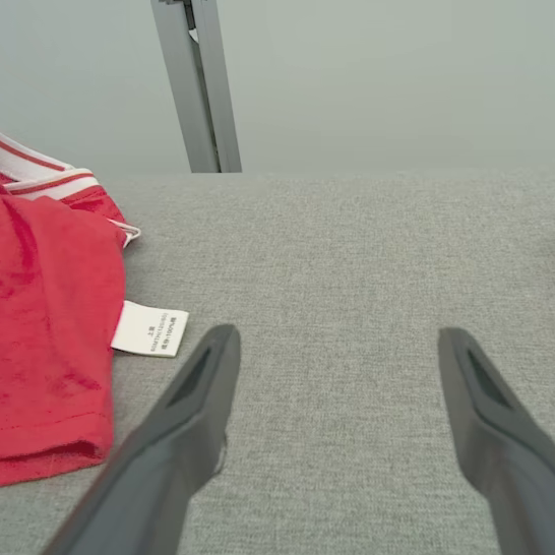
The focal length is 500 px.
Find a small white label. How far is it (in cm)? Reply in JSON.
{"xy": [151, 327], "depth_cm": 24.5}
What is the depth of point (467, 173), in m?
0.404
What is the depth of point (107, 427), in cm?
19.5
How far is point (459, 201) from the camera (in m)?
0.357
